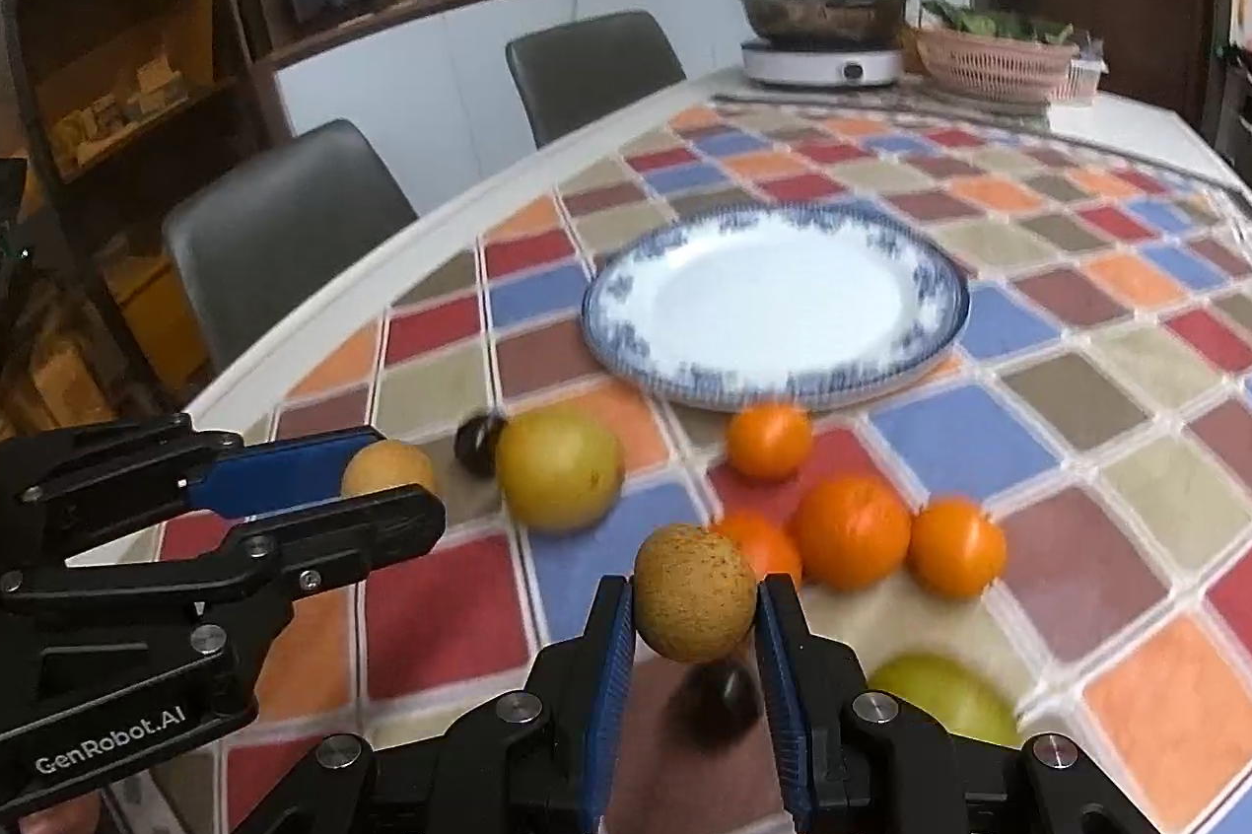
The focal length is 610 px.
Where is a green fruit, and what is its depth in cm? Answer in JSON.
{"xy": [556, 459], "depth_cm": 20.8}
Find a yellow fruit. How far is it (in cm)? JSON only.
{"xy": [693, 585], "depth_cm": 10.8}
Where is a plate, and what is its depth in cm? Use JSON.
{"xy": [808, 304], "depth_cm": 33.0}
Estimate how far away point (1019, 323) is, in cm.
30.4
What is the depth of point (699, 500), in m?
0.239
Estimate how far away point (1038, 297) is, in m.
0.321
